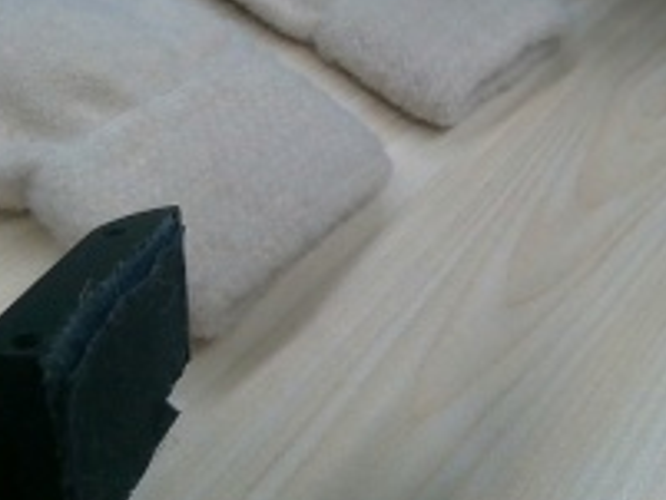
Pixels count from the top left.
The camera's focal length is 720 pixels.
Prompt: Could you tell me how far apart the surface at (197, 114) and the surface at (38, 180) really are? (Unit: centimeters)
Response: 3.9 centimeters

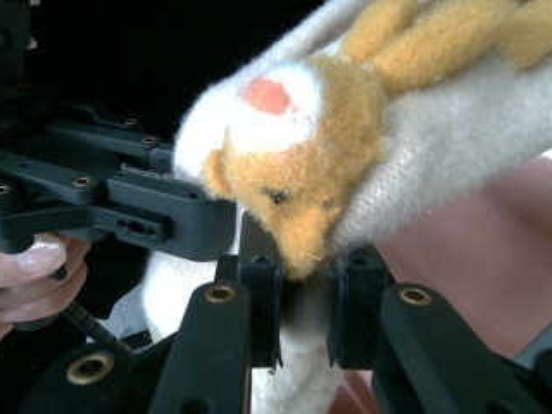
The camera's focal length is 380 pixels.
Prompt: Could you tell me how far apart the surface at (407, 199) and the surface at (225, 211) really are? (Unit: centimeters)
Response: 5.7 centimeters

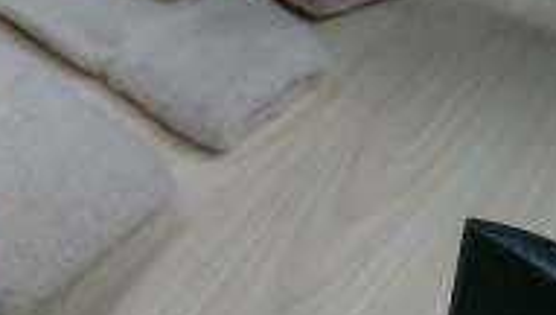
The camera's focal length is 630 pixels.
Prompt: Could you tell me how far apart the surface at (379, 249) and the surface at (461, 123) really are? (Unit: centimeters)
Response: 8.3 centimeters

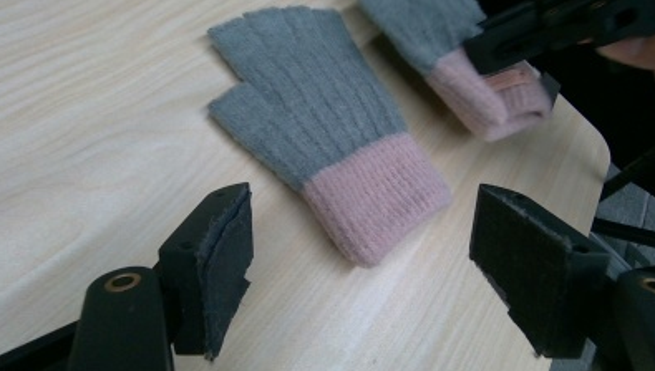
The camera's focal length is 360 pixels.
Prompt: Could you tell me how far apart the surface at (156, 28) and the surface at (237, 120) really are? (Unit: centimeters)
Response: 7.1 centimeters

